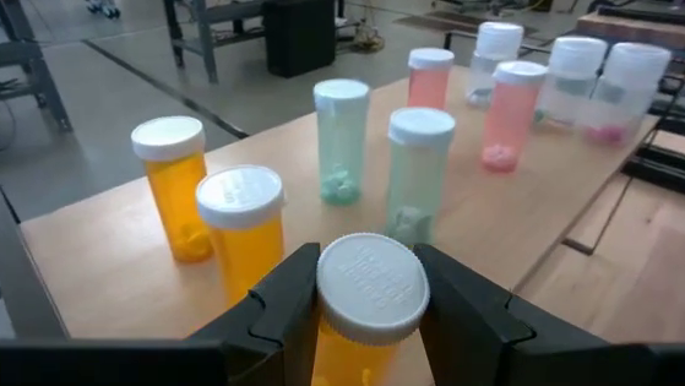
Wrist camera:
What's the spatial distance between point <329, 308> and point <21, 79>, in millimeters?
about 3233 millimeters
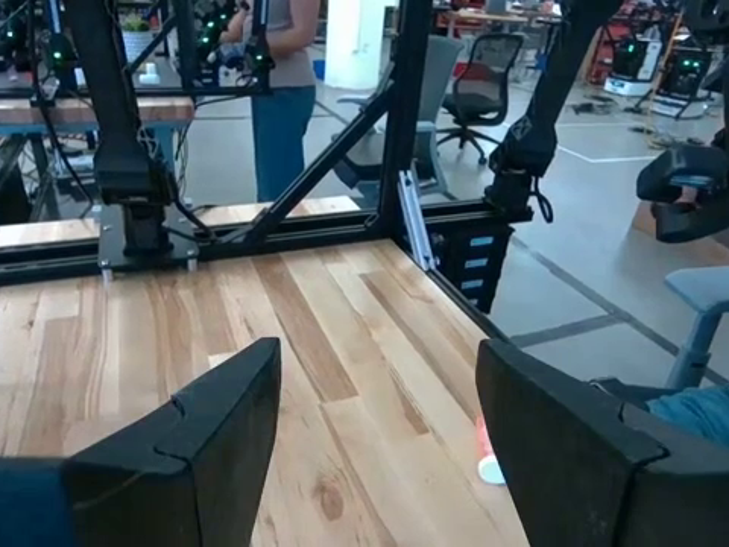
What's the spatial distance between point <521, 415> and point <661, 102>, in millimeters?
about 6900 millimeters
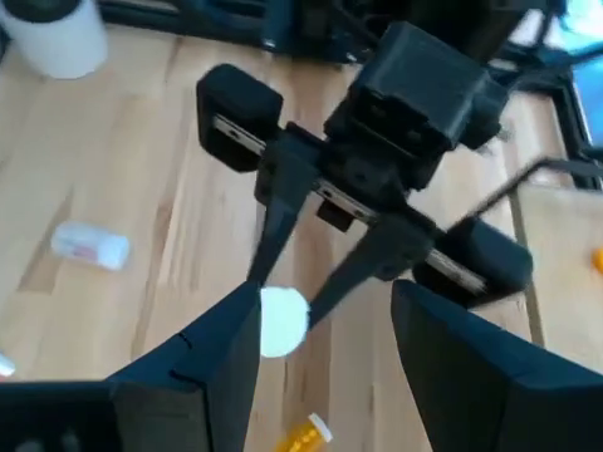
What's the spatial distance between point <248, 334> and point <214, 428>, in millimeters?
about 23 millimeters
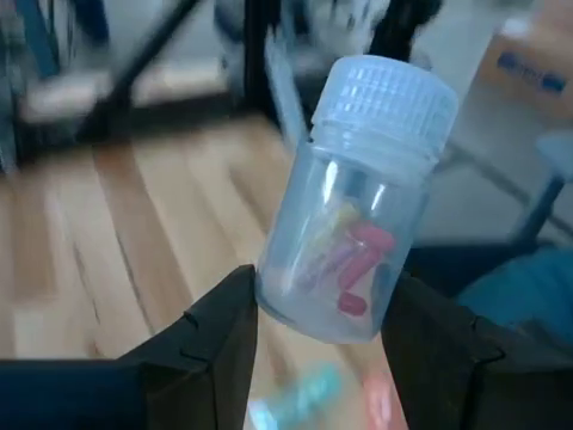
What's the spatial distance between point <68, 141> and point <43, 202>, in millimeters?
about 93 millimeters
